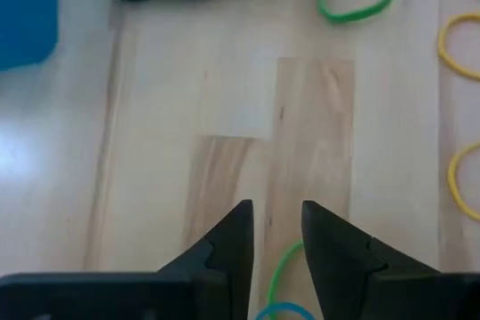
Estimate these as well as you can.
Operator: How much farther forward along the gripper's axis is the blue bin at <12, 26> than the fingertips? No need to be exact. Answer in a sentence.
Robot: Measured along the approach axis, the fingertips are short of the blue bin at <12, 26> by 0.08 meters.
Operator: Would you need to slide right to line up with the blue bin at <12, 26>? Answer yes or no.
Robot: No.
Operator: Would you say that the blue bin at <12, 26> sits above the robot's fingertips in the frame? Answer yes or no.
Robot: Yes.
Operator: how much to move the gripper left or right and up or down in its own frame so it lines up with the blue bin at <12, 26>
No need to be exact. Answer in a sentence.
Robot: Aligning the claw with the blue bin at <12, 26> in the gripper's own frame takes 0.14 meters to the left and 0.07 meters up.
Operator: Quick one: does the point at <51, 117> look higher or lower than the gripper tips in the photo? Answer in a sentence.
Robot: In the photo, the point at <51, 117> appears higher than the gripper tips.
